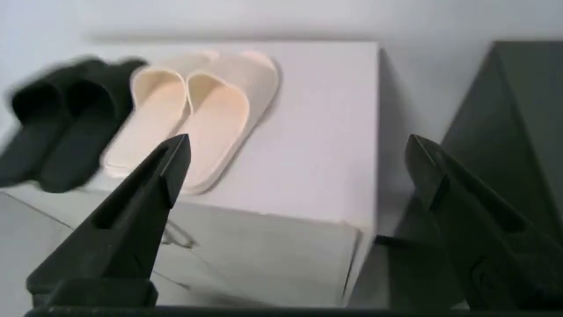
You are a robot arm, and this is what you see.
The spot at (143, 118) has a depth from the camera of 0.424 m.
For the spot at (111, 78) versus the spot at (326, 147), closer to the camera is the spot at (326, 147).
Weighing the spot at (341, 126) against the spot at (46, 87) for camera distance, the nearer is the spot at (341, 126).
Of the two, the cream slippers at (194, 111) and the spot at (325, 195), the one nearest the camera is the spot at (325, 195).
